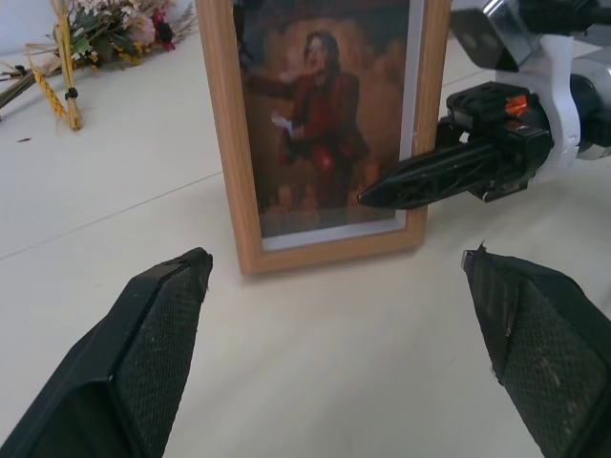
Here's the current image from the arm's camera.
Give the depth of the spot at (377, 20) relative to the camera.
17.7cm
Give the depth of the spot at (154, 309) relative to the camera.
7.0cm
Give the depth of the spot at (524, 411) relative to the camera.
7.6cm
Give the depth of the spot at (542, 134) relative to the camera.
18.8cm
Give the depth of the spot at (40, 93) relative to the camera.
45.9cm
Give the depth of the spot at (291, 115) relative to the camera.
19.2cm
